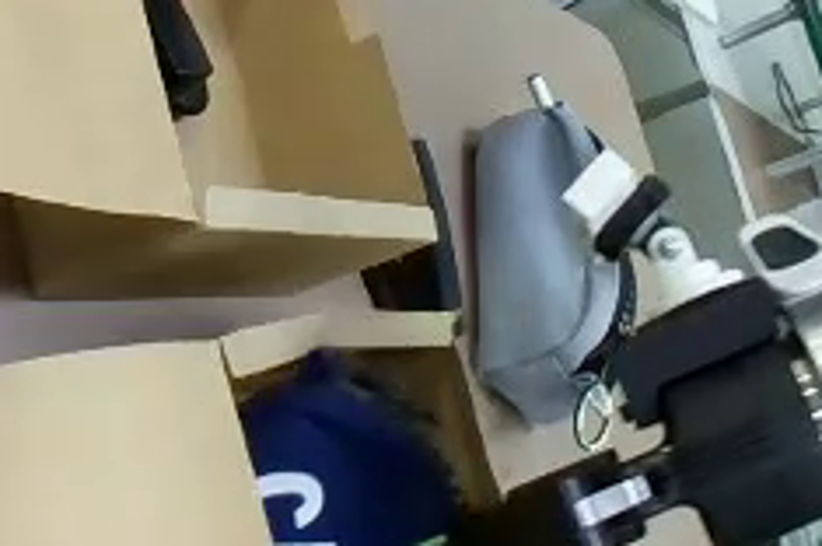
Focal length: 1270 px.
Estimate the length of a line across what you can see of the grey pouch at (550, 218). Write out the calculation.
Physical size ≈ 21.0 cm
Endpoints: (550, 106), (550, 421)
Size in the image = 421 - 106 = 315 px
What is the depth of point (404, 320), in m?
0.535
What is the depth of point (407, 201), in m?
0.593
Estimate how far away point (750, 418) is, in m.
0.422
